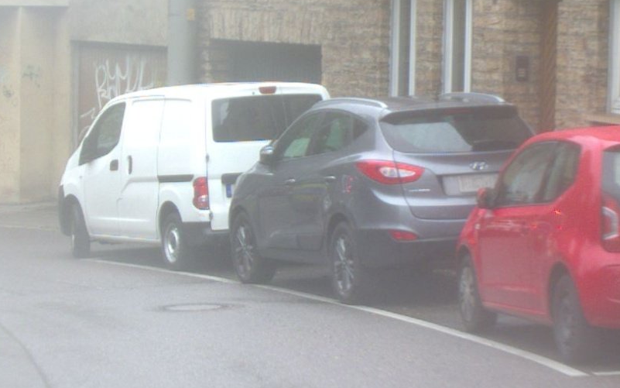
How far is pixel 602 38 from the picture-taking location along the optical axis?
25.6 m

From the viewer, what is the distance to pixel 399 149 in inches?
841

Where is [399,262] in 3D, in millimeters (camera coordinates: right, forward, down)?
(709, 21244, 539)

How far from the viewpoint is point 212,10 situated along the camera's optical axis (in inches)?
1320

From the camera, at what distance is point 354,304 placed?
841 inches

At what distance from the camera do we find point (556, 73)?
88.7 ft

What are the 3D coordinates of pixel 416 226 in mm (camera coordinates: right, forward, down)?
(845, 21025, 256)

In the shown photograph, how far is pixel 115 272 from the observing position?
2567 centimetres

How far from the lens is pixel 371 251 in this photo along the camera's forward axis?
70.5ft

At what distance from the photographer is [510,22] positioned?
27528 mm

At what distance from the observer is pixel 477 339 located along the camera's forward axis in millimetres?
18331

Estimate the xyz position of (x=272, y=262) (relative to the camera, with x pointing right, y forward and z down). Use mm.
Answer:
(-345, 24118, 623)

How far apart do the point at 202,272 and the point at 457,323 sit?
6351mm
